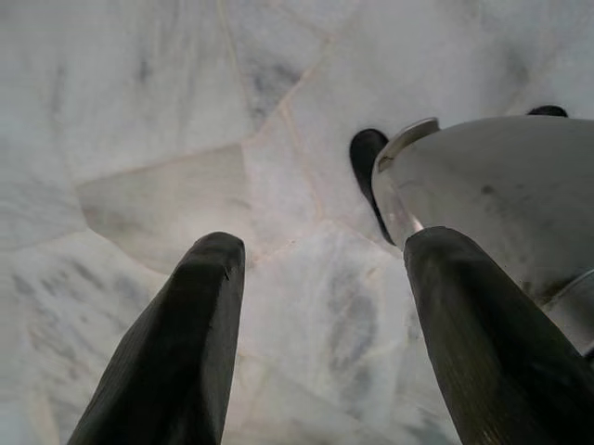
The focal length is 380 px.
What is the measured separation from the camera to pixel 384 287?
659 mm

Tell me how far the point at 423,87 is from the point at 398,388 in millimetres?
534

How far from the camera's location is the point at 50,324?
0.789 metres

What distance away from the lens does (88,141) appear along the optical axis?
66.8 cm

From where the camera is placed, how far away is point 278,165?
0.627 m

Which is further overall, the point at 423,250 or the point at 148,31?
the point at 148,31

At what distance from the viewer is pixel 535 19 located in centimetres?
53.3

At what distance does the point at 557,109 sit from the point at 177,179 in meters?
0.606

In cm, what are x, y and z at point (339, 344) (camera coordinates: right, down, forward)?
(6.8, 22.7, 69.6)

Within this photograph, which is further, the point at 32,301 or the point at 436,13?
the point at 32,301

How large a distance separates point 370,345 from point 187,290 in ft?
2.209

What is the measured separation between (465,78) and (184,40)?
440 millimetres

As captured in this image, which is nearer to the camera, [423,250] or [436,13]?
[423,250]

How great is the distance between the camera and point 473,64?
0.555 metres

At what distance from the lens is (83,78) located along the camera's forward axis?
2.101 ft

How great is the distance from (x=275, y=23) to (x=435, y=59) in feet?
0.815

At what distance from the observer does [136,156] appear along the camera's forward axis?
661 millimetres

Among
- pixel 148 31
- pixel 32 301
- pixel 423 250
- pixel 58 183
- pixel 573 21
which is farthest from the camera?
pixel 32 301

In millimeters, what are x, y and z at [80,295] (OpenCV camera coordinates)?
(-447, 149, 756)

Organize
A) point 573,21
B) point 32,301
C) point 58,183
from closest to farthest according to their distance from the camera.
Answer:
1. point 573,21
2. point 58,183
3. point 32,301

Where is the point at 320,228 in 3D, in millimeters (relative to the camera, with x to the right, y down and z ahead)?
(32, 12, 644)

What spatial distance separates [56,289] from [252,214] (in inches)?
17.92

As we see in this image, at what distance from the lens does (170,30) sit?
0.600 metres
